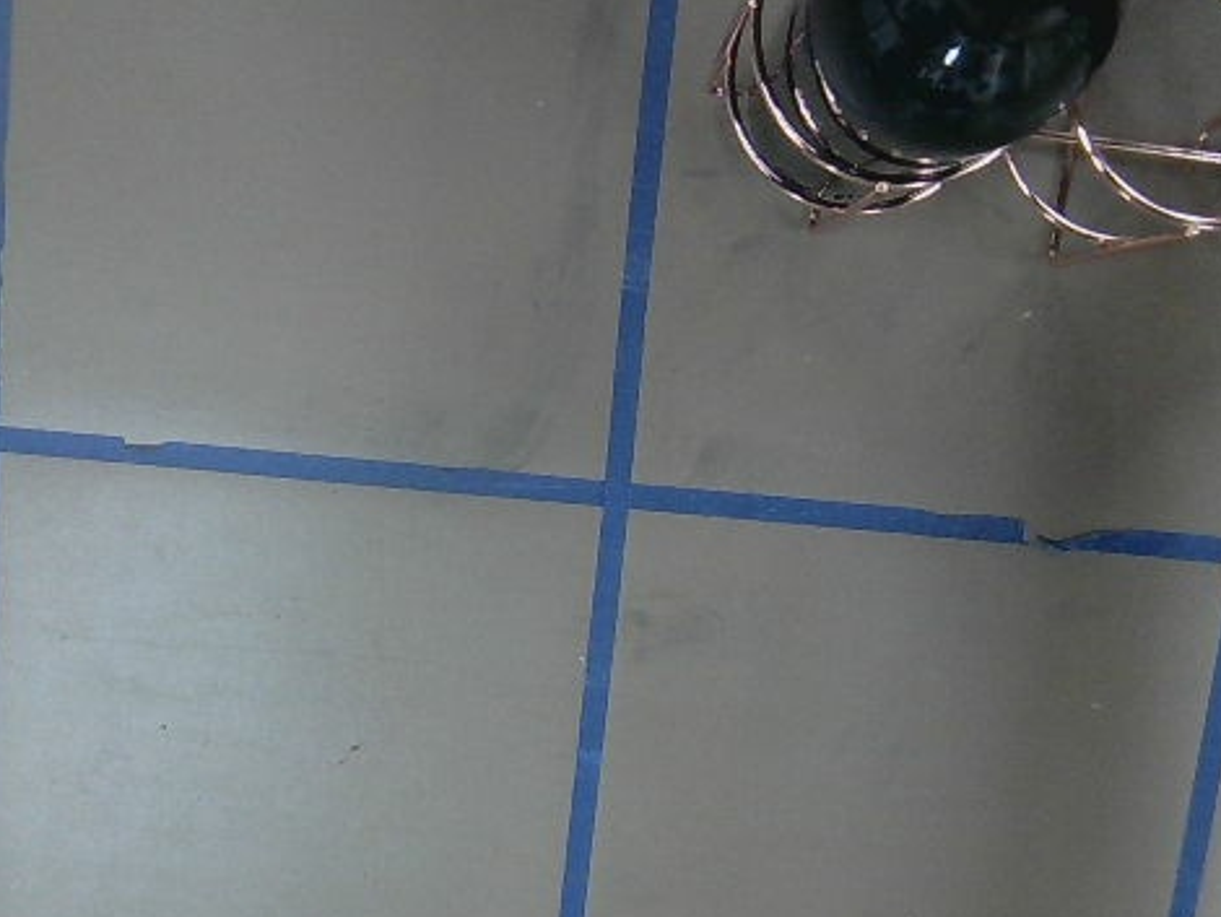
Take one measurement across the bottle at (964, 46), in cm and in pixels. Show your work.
Real size ≈ 7.0 cm
Opposite edges: (804, 46), (1110, 46)
Size in the image = 1110 - 804 = 306 px
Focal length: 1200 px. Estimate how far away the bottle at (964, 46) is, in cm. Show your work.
Distance from the camera = focal length × real size / size in the image = 1200 × 7.0 / 306 = 27.5 cm
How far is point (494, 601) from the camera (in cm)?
46.4
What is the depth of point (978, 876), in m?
0.472
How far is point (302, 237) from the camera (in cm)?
44.7
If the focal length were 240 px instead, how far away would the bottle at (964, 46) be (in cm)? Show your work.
Distance from the camera = focal length × real size / size in the image = 240 × 7.0 / 306 = 5.5 cm
